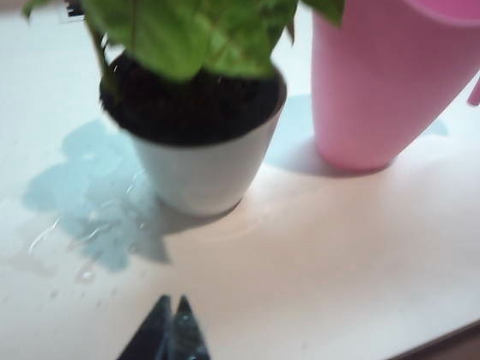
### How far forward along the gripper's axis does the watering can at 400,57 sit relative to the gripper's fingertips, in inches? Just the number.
8.1

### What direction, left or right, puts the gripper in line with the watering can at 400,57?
right

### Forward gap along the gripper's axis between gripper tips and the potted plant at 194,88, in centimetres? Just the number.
20.5

